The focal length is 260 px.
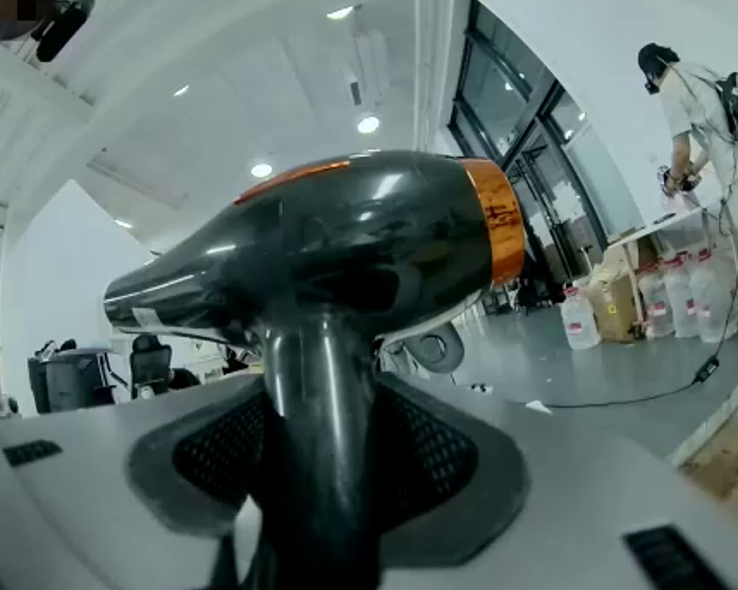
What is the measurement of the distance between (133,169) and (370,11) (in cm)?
669.9

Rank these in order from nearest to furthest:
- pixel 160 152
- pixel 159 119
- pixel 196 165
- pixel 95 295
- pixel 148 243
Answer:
pixel 95 295 → pixel 159 119 → pixel 160 152 → pixel 196 165 → pixel 148 243

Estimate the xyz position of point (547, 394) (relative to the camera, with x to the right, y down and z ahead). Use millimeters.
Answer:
(1235, 722, 1639)

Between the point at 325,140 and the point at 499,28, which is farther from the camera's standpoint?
the point at 325,140

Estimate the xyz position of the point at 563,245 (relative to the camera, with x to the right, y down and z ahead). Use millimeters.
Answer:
(3127, -658, 3656)

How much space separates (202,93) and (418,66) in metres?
4.497

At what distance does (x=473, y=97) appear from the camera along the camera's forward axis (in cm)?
424.4

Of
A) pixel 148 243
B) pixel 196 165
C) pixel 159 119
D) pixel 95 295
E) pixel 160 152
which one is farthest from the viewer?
pixel 148 243

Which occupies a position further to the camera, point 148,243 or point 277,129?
point 148,243

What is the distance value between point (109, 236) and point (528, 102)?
6.677 metres

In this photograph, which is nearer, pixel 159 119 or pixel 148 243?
pixel 159 119

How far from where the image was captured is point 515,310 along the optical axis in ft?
17.328

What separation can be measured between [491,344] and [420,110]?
5329mm

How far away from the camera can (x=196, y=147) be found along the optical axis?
473.5cm

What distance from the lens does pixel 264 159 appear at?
20.058 feet

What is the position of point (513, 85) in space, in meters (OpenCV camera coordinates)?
(2.345, -3.006, 2.897)

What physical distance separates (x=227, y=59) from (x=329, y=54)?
425.8 cm

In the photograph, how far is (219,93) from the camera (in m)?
3.646

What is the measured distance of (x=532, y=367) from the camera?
7.337 feet

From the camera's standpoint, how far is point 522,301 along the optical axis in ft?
16.269

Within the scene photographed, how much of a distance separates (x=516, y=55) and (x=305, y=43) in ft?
12.093

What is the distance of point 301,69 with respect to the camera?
3.781 m

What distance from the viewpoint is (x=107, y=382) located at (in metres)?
1.630
